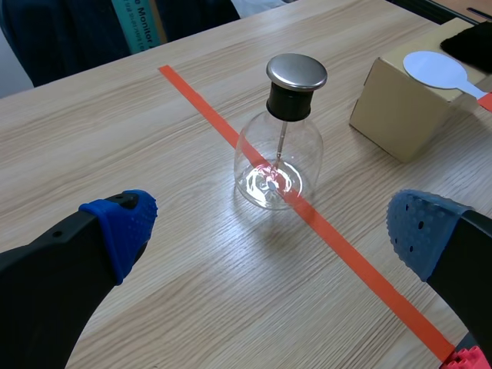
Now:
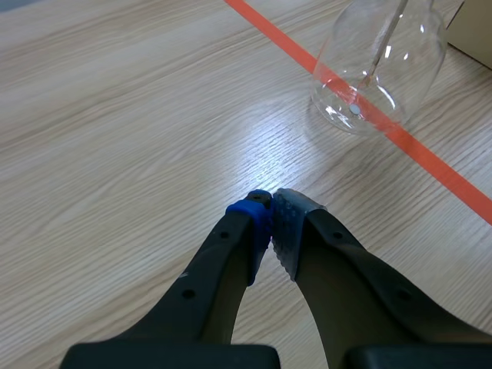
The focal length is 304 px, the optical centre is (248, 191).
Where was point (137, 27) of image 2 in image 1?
[103, 114]
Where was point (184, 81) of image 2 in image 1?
[138, 163]
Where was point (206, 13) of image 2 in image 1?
[161, 101]
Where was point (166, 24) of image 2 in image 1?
[128, 112]
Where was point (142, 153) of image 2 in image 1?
hidden
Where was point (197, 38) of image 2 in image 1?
[152, 124]
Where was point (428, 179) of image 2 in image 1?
[322, 245]
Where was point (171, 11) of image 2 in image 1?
[133, 99]
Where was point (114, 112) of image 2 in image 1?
[78, 191]
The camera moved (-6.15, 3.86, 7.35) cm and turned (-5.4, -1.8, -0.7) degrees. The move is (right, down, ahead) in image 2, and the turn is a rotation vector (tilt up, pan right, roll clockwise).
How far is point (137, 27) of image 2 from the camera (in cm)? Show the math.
Same point in image 1: (103, 114)
Lens distortion: small
Corrected for the turn = (103, 114) rotated by (5.4, 1.8, 0.7) degrees = (112, 82)
Shift in y = 82 − 27 = 55 px
Pixels from centre = 82 − 191 = -109 px
Depth = (focal length × move down − pixels from centre × move ahead) ÷ shift = (304 × 3.86 − (-109) × 7.35) ÷ 55 = (1173.44 − (-801.15)) ÷ 55 = 1974.59 ÷ 55 = 35.9 cm
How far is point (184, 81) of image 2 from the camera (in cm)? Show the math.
Same point in image 1: (138, 163)
Lens distortion: small
Corrected for the turn = (138, 163) rotated by (5.4, 1.8, 0.7) degrees = (148, 133)
Shift in y = 133 − 81 = 52 px
Pixels from centre = 133 − 191 = -58 px
Depth = (focal length × move down − pixels from centre × move ahead) ÷ shift = (304 × 3.86 − (-58) × 7.35) ÷ 52 = (1173.44 − (-426.3)) ÷ 52 = 1599.74 ÷ 52 = 30.8 cm
